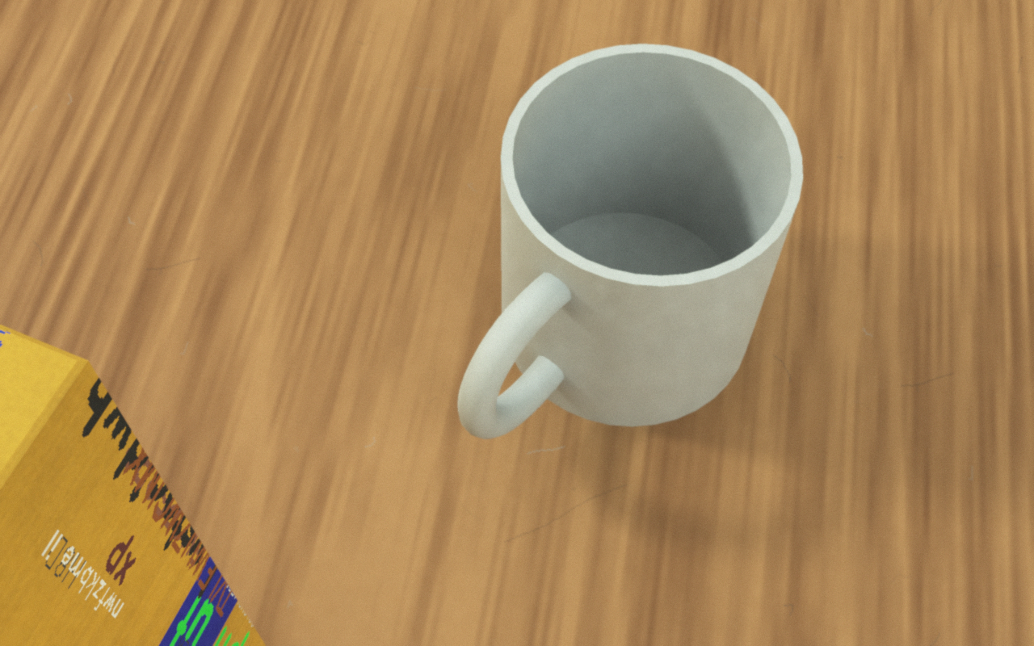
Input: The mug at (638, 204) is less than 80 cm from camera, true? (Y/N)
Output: Y
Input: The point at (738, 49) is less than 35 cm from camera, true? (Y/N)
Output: N
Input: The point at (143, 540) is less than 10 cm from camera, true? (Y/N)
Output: N
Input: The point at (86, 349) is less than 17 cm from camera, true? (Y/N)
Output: N
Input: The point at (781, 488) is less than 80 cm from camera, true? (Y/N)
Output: Y
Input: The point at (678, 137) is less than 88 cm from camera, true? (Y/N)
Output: Y
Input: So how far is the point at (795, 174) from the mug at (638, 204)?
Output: 8.8 cm
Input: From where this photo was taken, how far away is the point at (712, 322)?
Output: 32.2 cm
